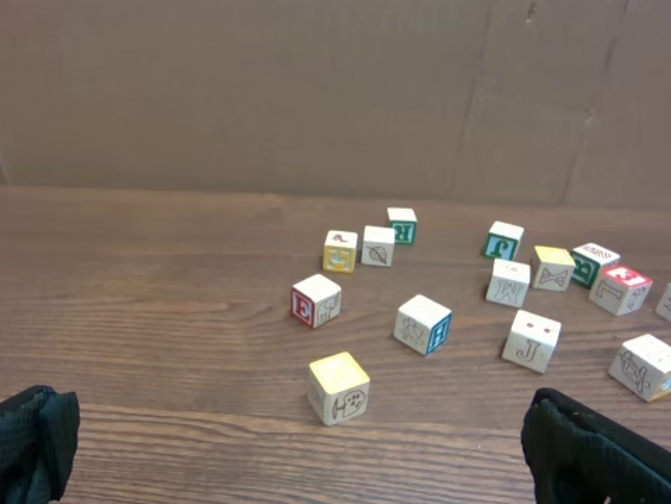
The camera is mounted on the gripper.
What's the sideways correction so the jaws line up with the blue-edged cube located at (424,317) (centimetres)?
Right 10.6 centimetres
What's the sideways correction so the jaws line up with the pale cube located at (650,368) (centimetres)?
Right 24.8 centimetres
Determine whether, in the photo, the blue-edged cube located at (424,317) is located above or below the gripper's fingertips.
Above
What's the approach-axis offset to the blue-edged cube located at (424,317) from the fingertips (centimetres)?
21.5 centimetres
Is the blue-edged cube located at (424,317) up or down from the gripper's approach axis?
Down
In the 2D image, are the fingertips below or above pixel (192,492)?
Above
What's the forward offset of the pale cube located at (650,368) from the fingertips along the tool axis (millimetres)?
168 millimetres
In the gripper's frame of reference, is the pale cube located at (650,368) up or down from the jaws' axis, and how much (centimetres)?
Down 13.1 centimetres
